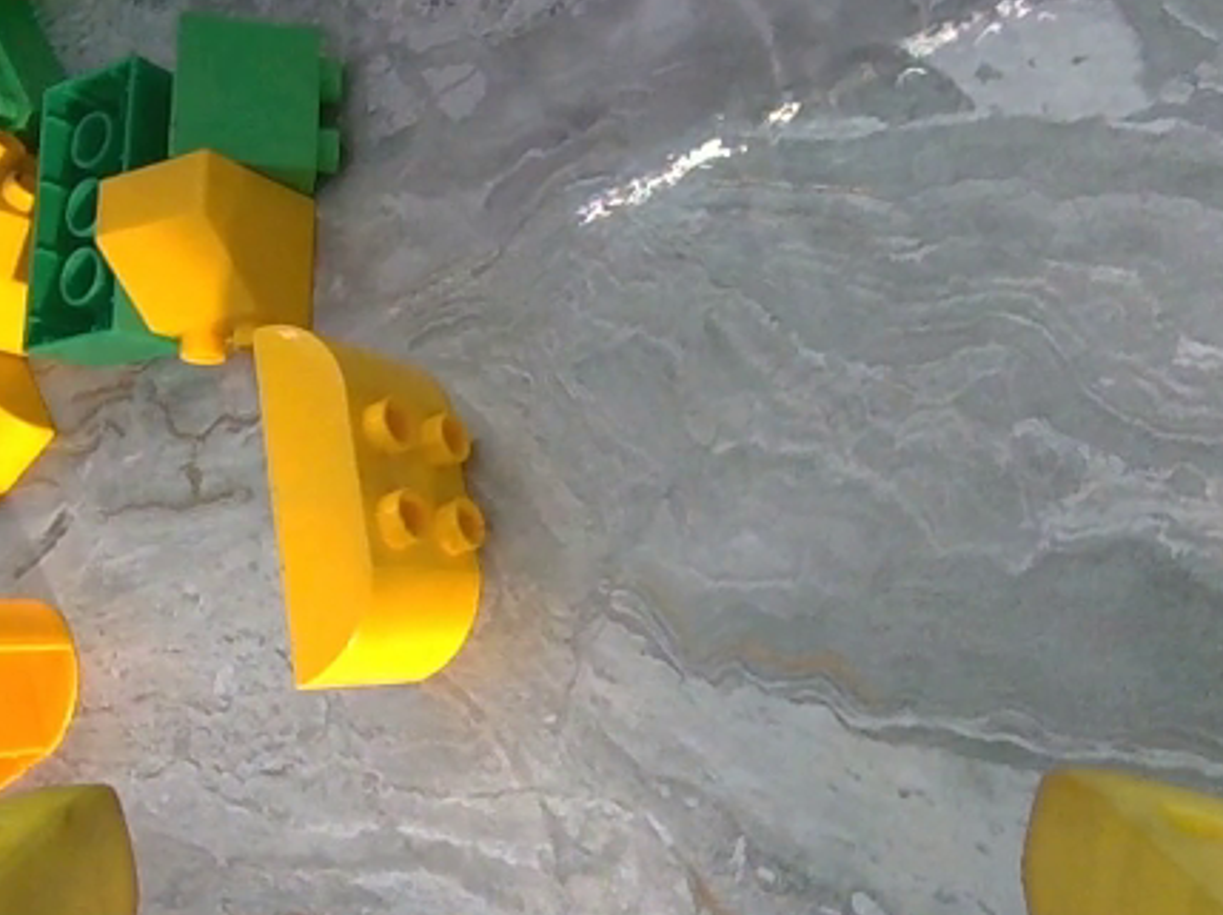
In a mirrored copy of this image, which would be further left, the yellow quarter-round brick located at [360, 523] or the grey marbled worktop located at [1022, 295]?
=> The grey marbled worktop
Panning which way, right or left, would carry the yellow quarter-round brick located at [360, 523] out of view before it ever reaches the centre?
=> Right
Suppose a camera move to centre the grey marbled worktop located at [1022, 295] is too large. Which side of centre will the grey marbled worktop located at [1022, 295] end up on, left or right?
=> Left
